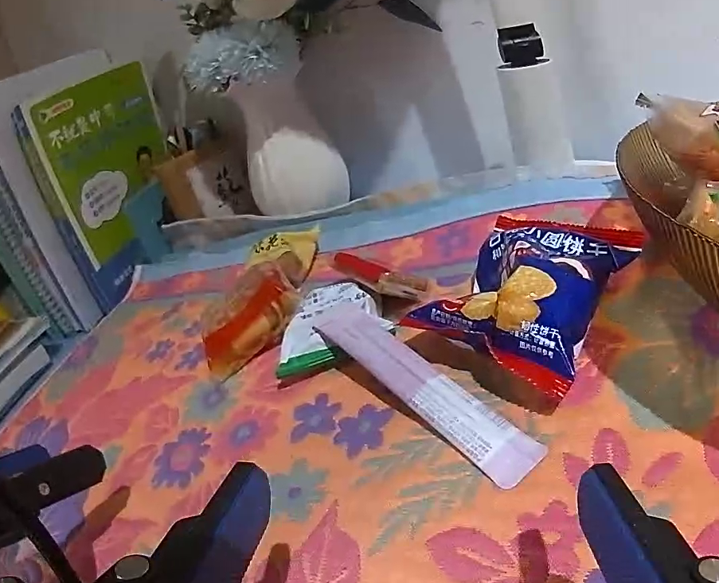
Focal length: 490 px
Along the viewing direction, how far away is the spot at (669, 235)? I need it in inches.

about 6.0 in

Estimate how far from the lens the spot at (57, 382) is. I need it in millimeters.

about 389 mm

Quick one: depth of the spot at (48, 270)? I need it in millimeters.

about 472 mm

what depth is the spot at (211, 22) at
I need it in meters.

about 0.389 m

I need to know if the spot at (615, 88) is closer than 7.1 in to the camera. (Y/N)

N

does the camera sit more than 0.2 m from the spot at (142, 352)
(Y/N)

Y

